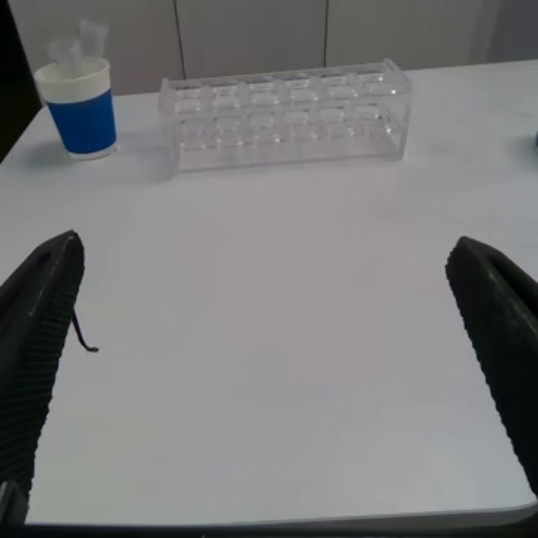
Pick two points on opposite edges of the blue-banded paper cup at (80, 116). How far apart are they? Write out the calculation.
True size ≈ 8.4 cm
Edge pixels: (73, 78), (88, 157)
Apparent size = √((88 − 73)² + (157 − 78)²) = 80 px
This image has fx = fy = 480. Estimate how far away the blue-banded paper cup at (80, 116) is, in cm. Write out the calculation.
Distance from the camera = focal length × true size ÷ apparent size = 480 × 8.4 ÷ 80 = 50.4 cm
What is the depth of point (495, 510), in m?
0.226
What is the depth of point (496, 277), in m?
0.099
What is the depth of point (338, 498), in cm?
23.7
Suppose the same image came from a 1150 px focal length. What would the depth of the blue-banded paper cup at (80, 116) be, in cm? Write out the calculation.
Distance from the camera = focal length × true size ÷ apparent size = 1150 × 8.4 ÷ 80 = 120.8 cm
